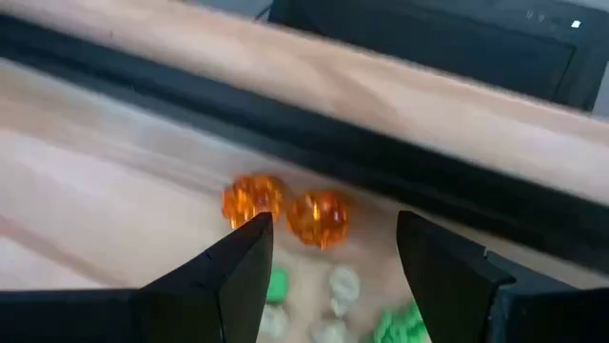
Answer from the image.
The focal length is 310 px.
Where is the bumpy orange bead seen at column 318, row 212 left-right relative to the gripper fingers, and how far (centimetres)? Left by 0.8 centimeters.
